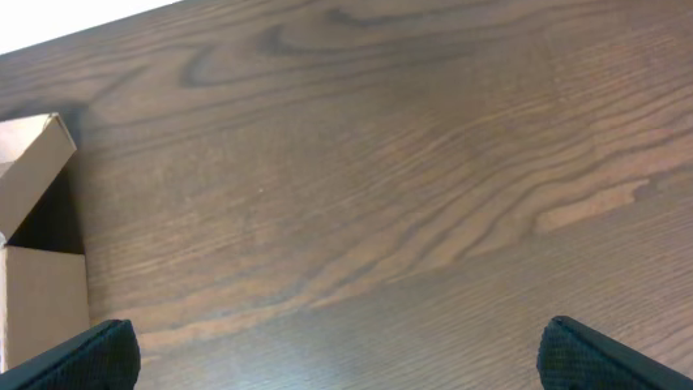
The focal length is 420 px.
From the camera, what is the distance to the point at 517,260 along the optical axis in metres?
0.395

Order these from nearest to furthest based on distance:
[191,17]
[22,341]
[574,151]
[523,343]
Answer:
1. [22,341]
2. [523,343]
3. [574,151]
4. [191,17]

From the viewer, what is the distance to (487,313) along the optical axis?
38.5cm

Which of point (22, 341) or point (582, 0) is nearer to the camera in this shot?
point (22, 341)

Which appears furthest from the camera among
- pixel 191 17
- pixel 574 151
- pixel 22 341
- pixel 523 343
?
pixel 191 17

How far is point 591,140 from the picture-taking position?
41.9cm

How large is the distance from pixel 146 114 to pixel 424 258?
31.3cm

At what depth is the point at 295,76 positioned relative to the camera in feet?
1.427

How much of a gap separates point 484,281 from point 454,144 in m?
0.134

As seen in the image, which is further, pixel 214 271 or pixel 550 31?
pixel 550 31

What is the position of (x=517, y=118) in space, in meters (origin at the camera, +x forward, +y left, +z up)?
(0.425, -0.170, 0.077)

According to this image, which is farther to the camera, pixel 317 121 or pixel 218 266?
pixel 317 121

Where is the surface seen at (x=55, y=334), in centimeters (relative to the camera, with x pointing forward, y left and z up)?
(33.7, 23.8, -11.4)

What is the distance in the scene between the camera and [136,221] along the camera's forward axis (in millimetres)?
404

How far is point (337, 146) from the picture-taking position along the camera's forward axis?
0.419 m

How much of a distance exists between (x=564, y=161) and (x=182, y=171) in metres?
0.375

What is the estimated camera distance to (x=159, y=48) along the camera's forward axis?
1.452 feet

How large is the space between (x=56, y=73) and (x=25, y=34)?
0.048m

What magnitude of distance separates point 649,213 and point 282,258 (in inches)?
13.74

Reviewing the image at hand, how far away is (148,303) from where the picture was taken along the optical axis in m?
0.388

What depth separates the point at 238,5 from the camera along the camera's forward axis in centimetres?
45.3

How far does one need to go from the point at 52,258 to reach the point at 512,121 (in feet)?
1.439

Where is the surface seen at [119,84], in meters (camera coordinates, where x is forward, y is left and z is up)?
(0.434, 0.238, 0.116)
